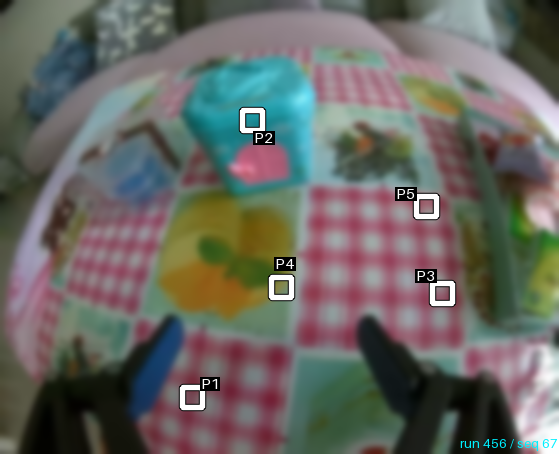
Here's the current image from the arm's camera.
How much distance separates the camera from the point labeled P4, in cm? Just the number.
15.6
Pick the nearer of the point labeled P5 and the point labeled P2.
point labeled P2
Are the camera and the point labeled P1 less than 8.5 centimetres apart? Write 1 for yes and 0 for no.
0
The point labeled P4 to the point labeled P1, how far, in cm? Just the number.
9.8
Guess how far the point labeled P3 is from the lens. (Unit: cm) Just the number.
13.7
